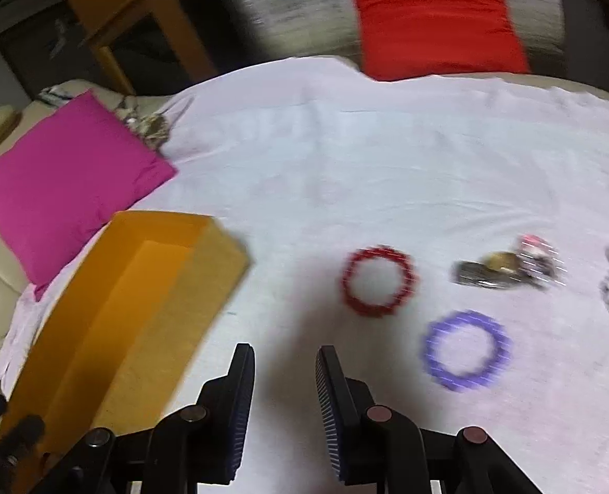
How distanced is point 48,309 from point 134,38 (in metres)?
0.881

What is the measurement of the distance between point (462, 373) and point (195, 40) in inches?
40.59

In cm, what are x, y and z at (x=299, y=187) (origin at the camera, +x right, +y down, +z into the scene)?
(-0.5, -6.9, 36.8)

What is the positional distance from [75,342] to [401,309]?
38.0 cm

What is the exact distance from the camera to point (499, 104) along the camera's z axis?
367 mm

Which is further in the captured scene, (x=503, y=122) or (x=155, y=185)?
(x=155, y=185)

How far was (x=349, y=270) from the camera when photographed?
10.11 inches

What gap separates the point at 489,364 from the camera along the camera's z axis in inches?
6.67

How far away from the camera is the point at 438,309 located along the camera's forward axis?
0.681ft

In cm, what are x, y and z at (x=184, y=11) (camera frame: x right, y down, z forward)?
(-34.1, -72.7, 72.6)

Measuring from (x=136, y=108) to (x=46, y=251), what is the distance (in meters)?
0.520

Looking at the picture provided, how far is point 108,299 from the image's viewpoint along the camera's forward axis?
1.167 feet

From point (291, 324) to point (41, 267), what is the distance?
0.544 m

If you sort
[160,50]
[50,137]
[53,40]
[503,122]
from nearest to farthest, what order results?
[503,122] → [50,137] → [160,50] → [53,40]

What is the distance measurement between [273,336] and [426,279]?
126 millimetres

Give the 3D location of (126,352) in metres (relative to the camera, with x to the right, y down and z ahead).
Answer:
(-0.186, 0.109, 0.284)

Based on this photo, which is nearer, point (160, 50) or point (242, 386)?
point (242, 386)

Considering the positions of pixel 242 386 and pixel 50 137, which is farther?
pixel 50 137

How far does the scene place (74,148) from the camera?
51.6cm

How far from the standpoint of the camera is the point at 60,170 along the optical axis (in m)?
0.494

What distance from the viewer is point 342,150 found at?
396mm

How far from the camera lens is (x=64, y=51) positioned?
9.137 ft

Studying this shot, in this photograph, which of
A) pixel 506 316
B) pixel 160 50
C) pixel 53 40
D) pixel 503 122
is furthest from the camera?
pixel 53 40
